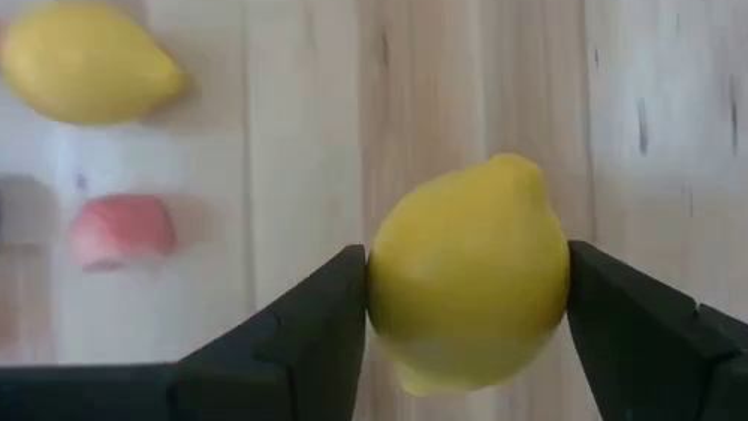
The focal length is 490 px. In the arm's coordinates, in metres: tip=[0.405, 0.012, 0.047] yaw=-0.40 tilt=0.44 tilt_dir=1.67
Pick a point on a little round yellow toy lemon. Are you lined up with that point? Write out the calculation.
Little round yellow toy lemon: at (466, 273)
Going straight down, the gripper lands at: (467, 260)
Gap right in the image ≈ 0.002 m
Gap up in the image ≈ 0.001 m
Image right, in the arm's axes = (cos(yaw), sin(yaw)) = (cos(-0.40), sin(-0.40)) = (0.921, -0.389)
Image up, in the arm's axes = (-sin(yaw), cos(yaw)) = (0.389, 0.921)
Move = gap right × image right + gap up × image up = 0.002 × (0.921, -0.389) + 0.001 × (0.389, 0.921) = (0.002, 0.000) m
New position = tip + move = (0.405, 0.012) + (0.002, 0.000) = (0.407, 0.012) m
Distance to move = √(0.002² + 0.000²) = 0.002 m
Lined up (within 0.02 m)? 0.002 < 0.02, so yes
